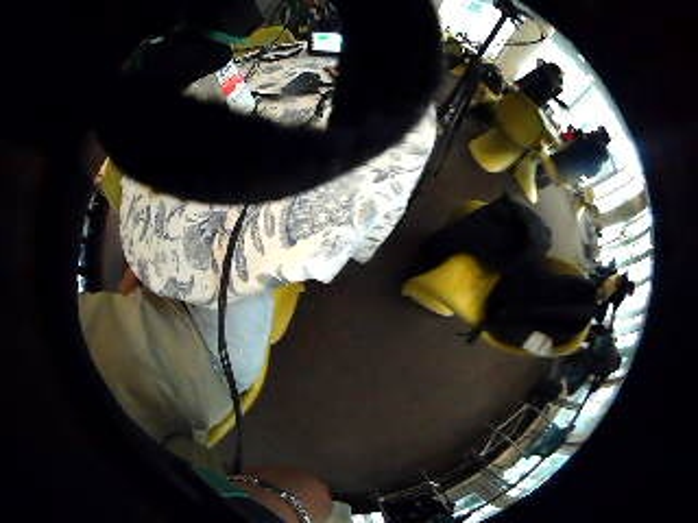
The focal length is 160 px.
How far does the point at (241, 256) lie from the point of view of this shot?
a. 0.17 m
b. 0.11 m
a
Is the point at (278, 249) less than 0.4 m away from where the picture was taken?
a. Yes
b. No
a
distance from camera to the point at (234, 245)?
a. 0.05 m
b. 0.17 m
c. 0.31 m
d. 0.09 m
b
